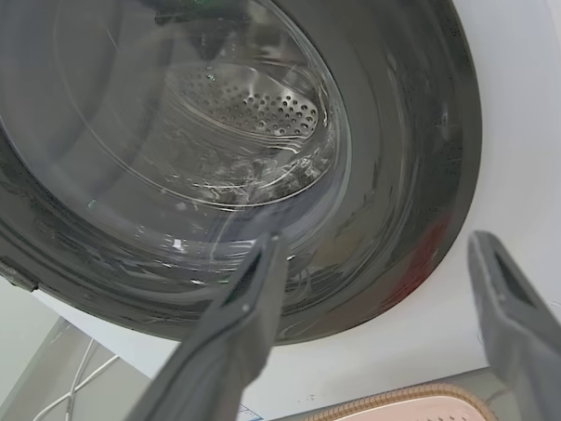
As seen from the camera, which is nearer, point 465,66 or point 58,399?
point 465,66

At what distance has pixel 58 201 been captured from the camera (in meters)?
0.503

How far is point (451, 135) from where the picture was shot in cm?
32.8

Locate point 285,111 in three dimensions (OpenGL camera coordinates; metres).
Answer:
(0.005, 0.096, -0.446)

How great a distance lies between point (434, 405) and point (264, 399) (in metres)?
0.311

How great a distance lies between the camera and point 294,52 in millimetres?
395

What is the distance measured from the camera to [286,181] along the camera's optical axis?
19.35 inches

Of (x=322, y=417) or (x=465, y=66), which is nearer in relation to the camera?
(x=465, y=66)

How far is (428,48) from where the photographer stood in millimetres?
291

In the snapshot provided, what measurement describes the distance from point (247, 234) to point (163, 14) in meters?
0.226

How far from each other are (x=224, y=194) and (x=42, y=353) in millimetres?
1300

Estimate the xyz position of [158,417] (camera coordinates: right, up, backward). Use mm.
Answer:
(-19, -32, -75)

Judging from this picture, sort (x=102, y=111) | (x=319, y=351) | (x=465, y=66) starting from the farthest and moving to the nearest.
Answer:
1. (x=319, y=351)
2. (x=102, y=111)
3. (x=465, y=66)

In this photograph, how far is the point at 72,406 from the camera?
124.5 cm

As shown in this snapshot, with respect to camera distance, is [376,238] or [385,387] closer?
[376,238]

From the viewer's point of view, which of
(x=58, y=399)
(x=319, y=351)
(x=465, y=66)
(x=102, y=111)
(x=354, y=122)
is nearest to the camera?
(x=465, y=66)

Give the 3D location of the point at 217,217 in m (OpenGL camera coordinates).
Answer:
(-0.068, -0.008, -0.526)

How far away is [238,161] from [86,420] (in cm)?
94.4

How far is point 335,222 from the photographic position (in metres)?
0.448

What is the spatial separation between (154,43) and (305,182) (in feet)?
0.602

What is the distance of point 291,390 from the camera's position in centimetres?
69.1

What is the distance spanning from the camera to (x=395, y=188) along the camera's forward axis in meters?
0.387

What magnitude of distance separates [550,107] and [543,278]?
0.212 metres
